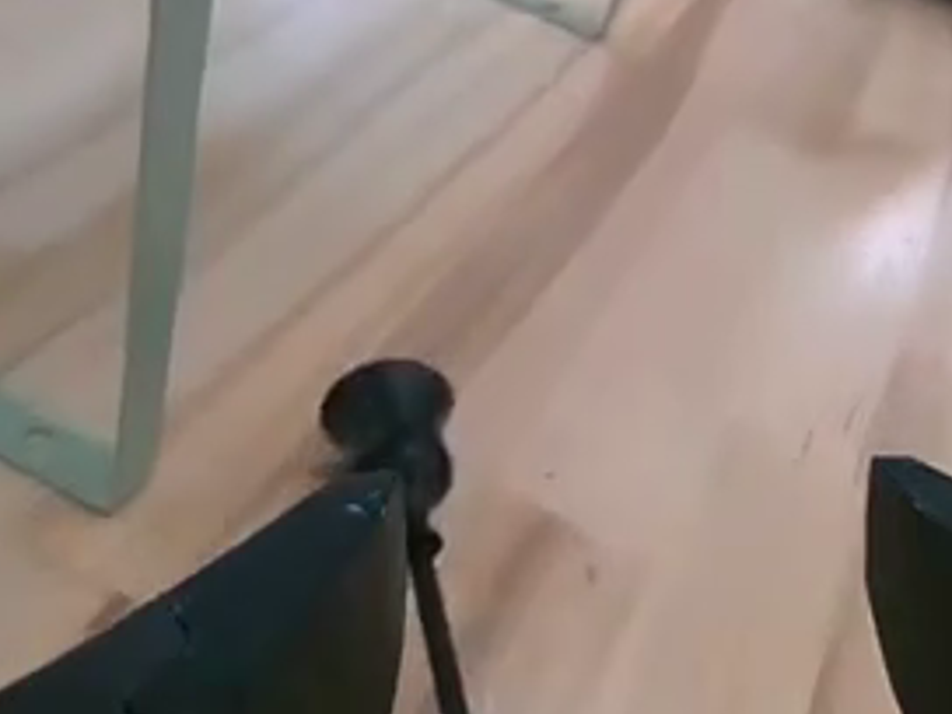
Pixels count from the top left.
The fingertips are 135 mm off the table.
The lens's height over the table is 216 mm.
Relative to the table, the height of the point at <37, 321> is 0 mm.
